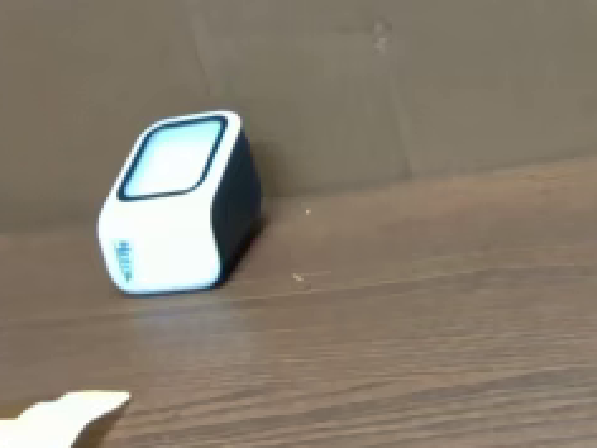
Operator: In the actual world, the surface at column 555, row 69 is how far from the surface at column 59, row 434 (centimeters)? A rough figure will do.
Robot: 41 centimeters
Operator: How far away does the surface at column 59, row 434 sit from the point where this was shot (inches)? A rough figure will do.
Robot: 18 inches
